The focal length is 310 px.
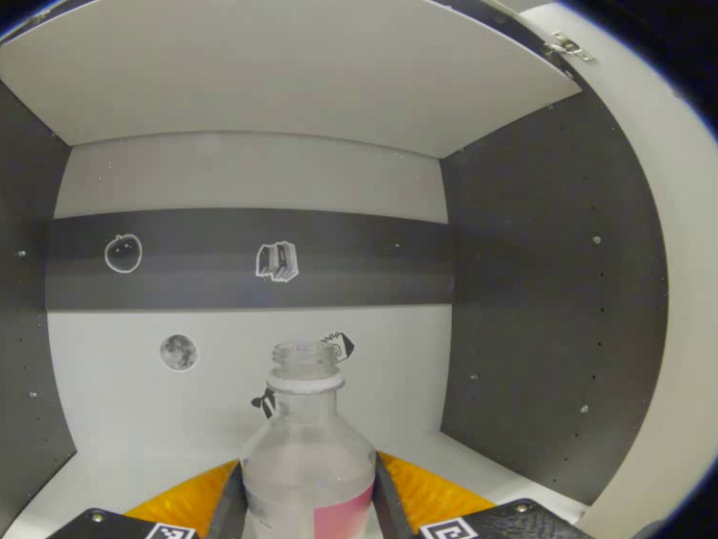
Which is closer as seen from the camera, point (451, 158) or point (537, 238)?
point (537, 238)

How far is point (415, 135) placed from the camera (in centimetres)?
35.1

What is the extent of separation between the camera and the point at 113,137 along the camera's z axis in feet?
0.838

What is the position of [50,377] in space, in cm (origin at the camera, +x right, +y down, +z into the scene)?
(-34.0, 12.8, 19.0)

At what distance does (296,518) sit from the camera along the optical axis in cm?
8.4

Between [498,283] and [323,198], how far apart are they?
22.6 cm

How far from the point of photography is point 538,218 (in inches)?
10.56

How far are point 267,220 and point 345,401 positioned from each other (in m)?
0.254

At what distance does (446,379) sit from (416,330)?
0.328 ft

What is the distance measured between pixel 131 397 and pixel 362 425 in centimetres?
28.6

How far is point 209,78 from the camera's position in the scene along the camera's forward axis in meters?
0.208

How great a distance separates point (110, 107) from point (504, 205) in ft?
1.434

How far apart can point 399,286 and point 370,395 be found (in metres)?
0.154

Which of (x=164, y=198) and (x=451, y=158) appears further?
(x=451, y=158)

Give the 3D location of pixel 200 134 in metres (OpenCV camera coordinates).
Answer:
(-0.175, -0.190, 0.297)

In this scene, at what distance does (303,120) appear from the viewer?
12.22 inches

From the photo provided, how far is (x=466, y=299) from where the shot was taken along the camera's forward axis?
0.374 m

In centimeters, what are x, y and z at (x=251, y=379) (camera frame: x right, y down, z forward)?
(-11.4, 13.5, 29.6)

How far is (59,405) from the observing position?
192mm

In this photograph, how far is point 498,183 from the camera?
0.316 meters
